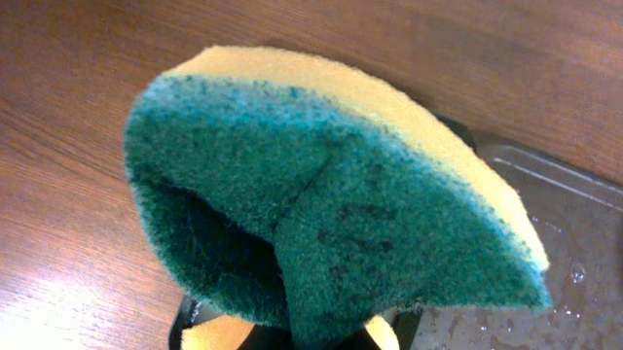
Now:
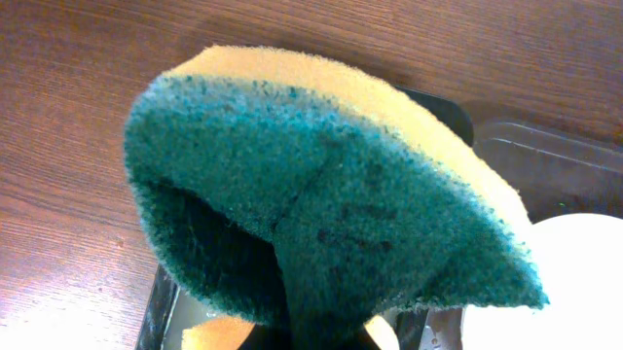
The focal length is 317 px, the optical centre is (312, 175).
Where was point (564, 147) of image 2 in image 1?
[546, 173]
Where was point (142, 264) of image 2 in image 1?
hidden
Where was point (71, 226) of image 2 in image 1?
[126, 193]
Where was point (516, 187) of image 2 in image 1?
hidden
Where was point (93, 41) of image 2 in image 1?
[168, 44]
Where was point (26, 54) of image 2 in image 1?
[112, 50]
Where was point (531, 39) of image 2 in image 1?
[524, 83]
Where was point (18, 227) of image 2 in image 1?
[81, 189]
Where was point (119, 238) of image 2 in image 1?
hidden
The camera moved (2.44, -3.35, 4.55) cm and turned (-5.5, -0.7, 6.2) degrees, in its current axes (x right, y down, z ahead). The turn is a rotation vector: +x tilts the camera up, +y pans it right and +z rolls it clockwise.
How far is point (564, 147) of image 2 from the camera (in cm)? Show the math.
Match in image 1: (546, 173)
Lens distortion: small
With the camera's turn undone = (546, 173) rotated by (5.5, 0.7, -6.2) degrees = (551, 116)
Shift in y = 116 - 147 = -31 px
Pixels from centre = 116 - 175 = -59 px
Depth = (focal length * move down - pixels from centre * move ahead) / shift = (317 * (-3.35) - (-59) * 4.55) / (-31) = (-1061.95 - (-268.45)) / (-31) = -793.5 / (-31) = 25.6 cm
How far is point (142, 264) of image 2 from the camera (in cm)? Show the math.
Match in image 1: hidden, so can't triangulate
Estimated depth ≈ 25.2 cm
